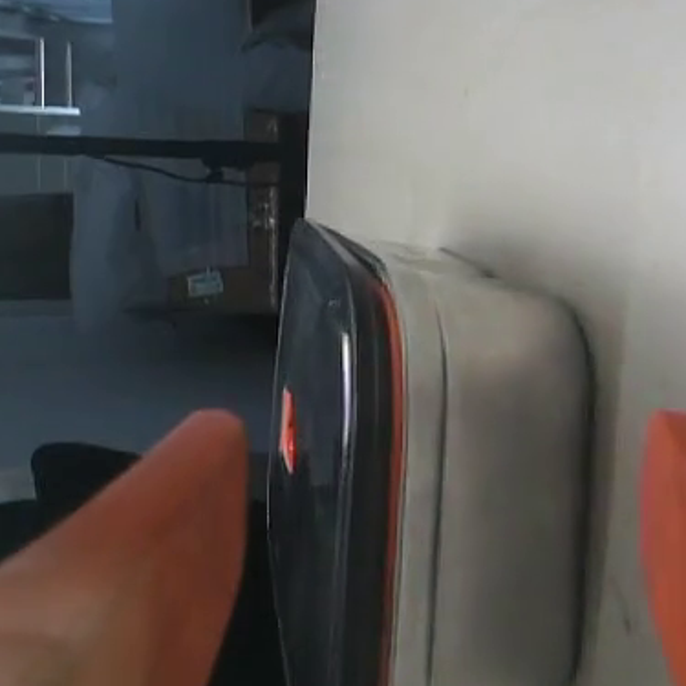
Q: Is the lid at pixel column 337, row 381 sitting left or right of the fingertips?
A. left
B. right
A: A
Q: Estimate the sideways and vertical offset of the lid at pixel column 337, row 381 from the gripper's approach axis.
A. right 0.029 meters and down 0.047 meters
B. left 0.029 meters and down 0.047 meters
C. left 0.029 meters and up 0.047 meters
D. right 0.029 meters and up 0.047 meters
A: B
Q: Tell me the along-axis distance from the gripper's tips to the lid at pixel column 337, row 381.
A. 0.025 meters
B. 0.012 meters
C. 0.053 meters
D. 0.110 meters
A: D
